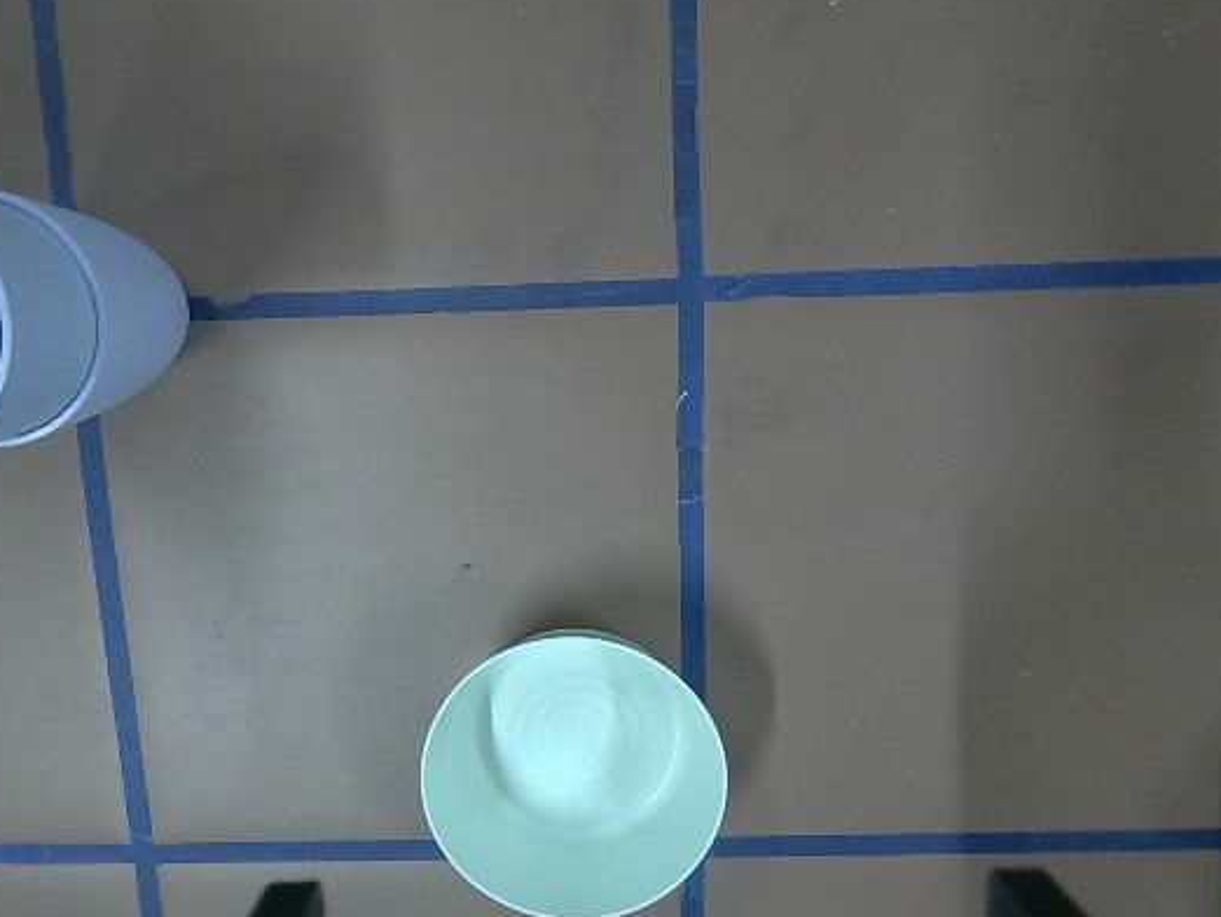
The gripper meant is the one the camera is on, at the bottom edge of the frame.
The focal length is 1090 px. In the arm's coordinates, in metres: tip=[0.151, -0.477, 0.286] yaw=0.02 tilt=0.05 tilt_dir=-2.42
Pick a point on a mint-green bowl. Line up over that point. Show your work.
Mint-green bowl: at (576, 782)
Spot straight below the gripper: (629, 547)
Offset right in the picture: about -0.023 m
Offset up in the picture: about -0.103 m
Picture right, in the arm's axes = (cos(yaw), sin(yaw)) = (cos(0.02), sin(0.02)) = (1.000, 0.020)
Picture up, in the arm's axes = (-sin(yaw), cos(yaw)) = (-0.020, 1.000)
Move = offset right * picture right + offset up * picture up = -0.023 * (1.000, 0.020) + (-0.103) * (-0.020, 1.000) = (-0.021, -0.103) m
Target = tip + move = (0.151, -0.477) + (-0.021, -0.103) = (0.130, -0.580) m
Length of the move = sqrt((-0.021)^2 + (-0.103)^2) = 0.105 m
Already lined up (within 0.02 m)? 0.105 >= 0.02, so no
